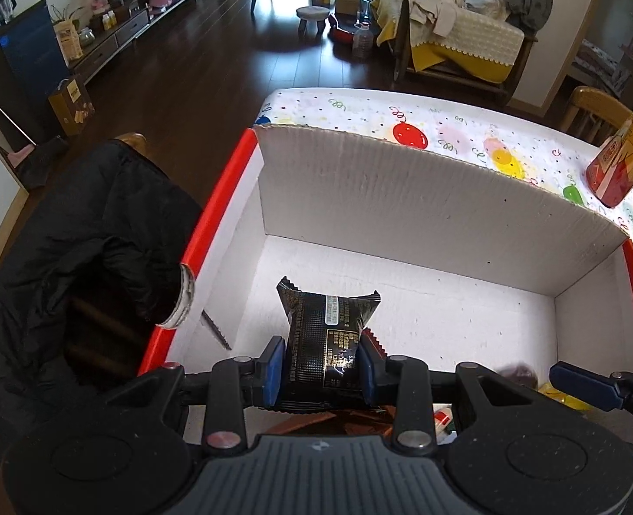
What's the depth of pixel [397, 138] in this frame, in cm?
33.9
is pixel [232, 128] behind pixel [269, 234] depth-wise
yes
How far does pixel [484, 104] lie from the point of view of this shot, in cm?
167.9
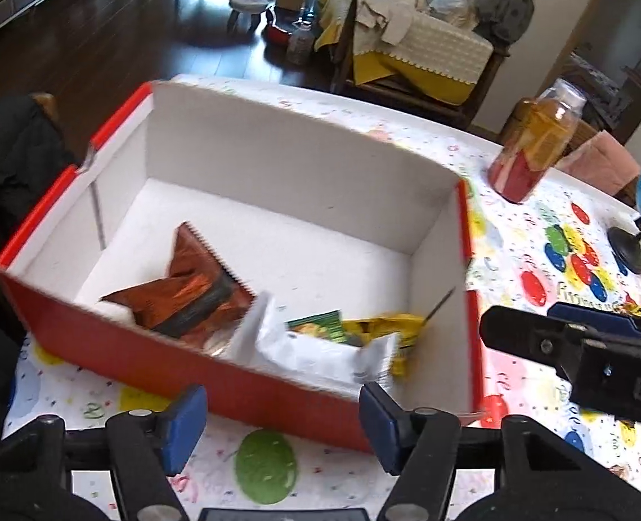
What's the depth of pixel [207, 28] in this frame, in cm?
236.2
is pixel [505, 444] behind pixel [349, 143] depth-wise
no
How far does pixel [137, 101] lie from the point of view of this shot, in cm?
29.6
